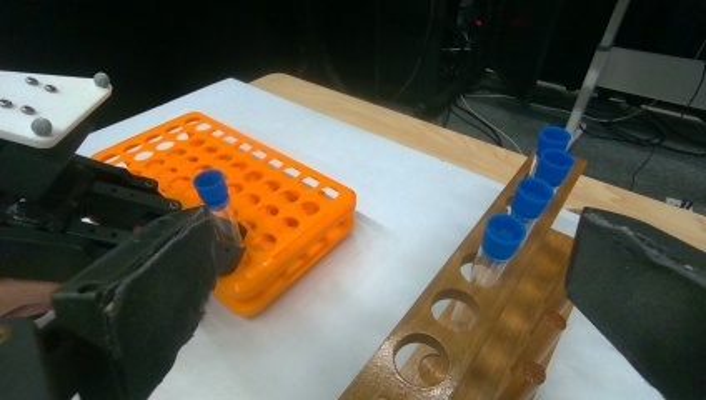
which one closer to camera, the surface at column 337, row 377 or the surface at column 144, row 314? The surface at column 144, row 314.
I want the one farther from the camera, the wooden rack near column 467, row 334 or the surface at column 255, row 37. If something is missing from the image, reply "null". The surface at column 255, row 37.
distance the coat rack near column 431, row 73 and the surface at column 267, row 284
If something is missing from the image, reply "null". null
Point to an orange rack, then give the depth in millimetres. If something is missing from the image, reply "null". column 282, row 189, 300 mm
